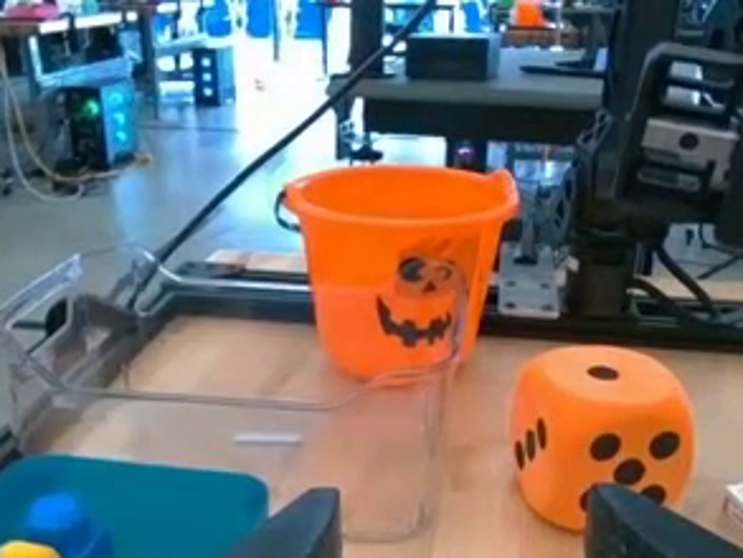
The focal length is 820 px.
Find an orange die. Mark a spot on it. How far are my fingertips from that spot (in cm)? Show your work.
Where the fingertips would meet: at (460, 512), depth ~ 11.0 cm
Orange die: at (602, 434), depth ~ 41.9 cm
Ahead = object depth - fingertip depth = 41.9 - 11.0 = 30.9 cm
Right of the fingertips ~ 10.1 cm
Down from the fingertips ~ 1.5 cm
Total distance = sqrt(ahead**2 + right**2 + down**2) = sqrt(30.9**2 + 10.1**2 + 1.5**2) = 32.5 cm
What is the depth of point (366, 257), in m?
0.542
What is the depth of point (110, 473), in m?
0.384
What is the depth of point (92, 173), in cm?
474.5
